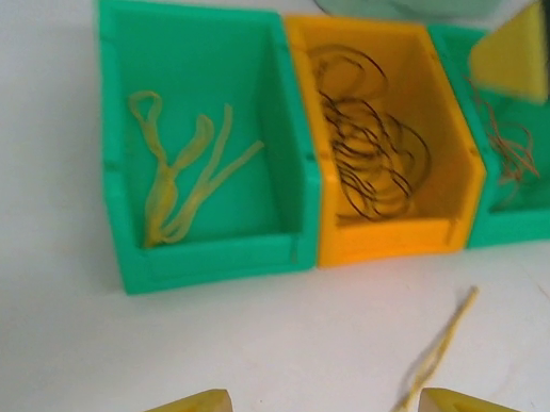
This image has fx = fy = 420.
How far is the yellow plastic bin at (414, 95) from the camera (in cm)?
32.3
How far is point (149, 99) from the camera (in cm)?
32.3
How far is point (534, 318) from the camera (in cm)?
35.7
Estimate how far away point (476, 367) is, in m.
0.32
